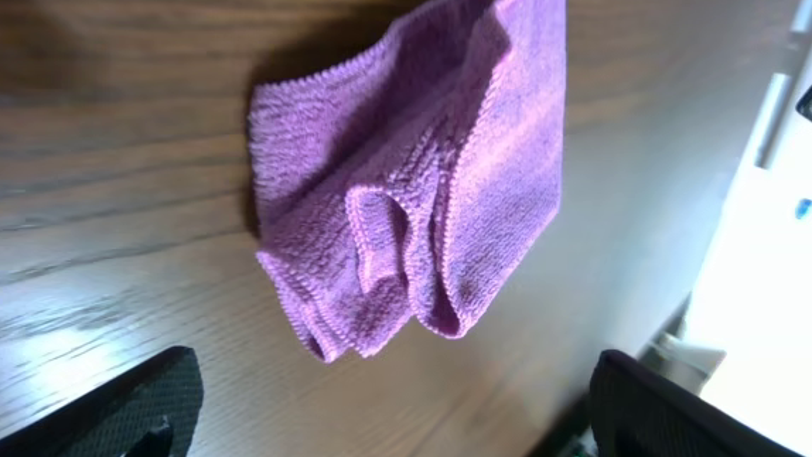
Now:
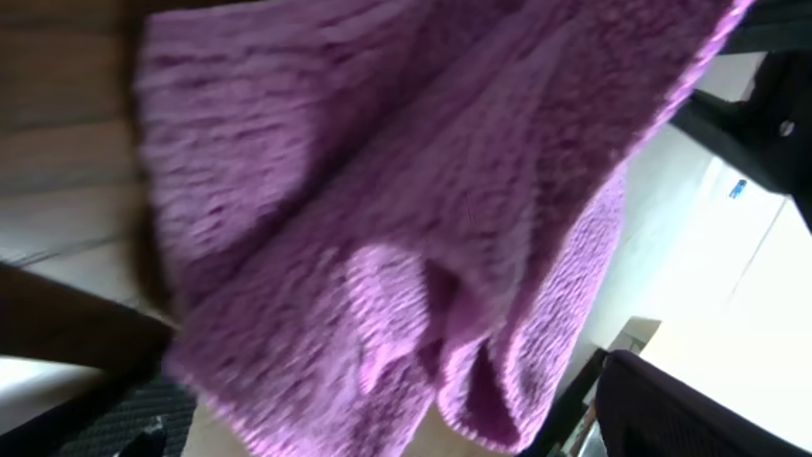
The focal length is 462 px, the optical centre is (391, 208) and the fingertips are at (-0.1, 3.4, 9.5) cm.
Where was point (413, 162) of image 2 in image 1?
[378, 150]
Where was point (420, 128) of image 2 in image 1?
[386, 134]
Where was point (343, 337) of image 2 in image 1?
[344, 240]
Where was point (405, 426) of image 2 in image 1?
[391, 320]
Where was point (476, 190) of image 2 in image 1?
[402, 160]
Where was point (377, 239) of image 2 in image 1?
[355, 185]
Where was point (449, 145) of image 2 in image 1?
[394, 140]
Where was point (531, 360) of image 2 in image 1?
[468, 278]
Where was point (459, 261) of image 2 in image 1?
[391, 192]
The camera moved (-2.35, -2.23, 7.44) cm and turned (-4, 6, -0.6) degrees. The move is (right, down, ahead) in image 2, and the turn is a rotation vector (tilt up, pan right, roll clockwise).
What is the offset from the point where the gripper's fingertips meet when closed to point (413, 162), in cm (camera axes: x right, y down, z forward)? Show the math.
Match in image 1: (378, 150)
Lens distortion: small
Corrected for the turn = (378, 150) rotated by (4, -6, 0.6) degrees = (330, 116)
Disparity in x = 330 - 413 = -83 px
Pixels from centre = 330 - 391 = -61 px
Depth = (focal length · move right - pixels from centre · move ahead) / disparity = (462 · (-2.35) - (-61) · 7.44) / (-83) = (-1085.7 - (-453.84)) / (-83) = -631.86 / (-83) = 7.6 cm
Right of the camera = (x - centre x) · depth / focal length = (413 - 391) · 7.6 / 462 = 0.4 cm
Down from the camera = (y - centre y) · depth / focal length = (162 - 208) · 7.6 / 462 = -0.8 cm
From the fingertips = (right, down, depth) - fingertips = (0.4, -0.8, 7.6) - (-0.1, 3.4, 9.5) = (0.5, -4.2, -1.9) cm
Would closing now pinch that exact spot? no
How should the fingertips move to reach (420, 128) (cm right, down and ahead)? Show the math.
Match in image 1: (386, 134)
Lens distortion: small
Corrected for the turn = (386, 134) rotated by (4, -6, 0.6) degrees = (338, 100)
Disparity in x = 338 - 420 = -82 px
Pixels from centre = 338 - 391 = -53 px
Depth = (focal length · move right - pixels from centre · move ahead) / disparity = (462 · (-2.35) - (-53) · 7.44) / (-82) = (-1085.7 - (-394.32)) / (-82) = -691.38 / (-82) = 8.4 cm
Right of the camera = (x - centre x) · depth / focal length = (420 - 391) · 8.4 / 462 = 0.5 cm
Down from the camera = (y - centre y) · depth / focal length = (128 - 208) · 8.4 / 462 = -1.5 cm
From the fingertips = (right, down, depth) - fingertips = (0.5, -1.5, 8.4) - (-0.1, 3.4, 9.5) = (0.6, -4.9, -1.1) cm
Would closing now pinch that exact spot? no
